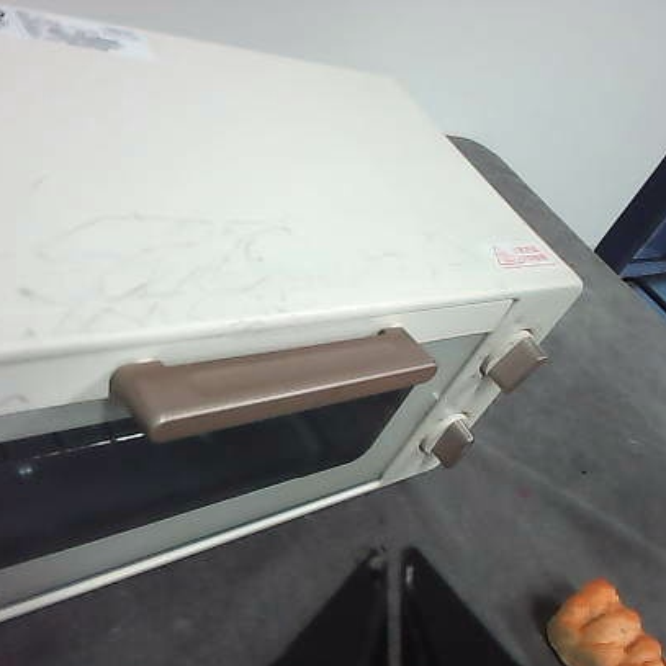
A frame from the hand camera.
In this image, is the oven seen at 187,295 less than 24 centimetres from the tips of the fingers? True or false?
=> True
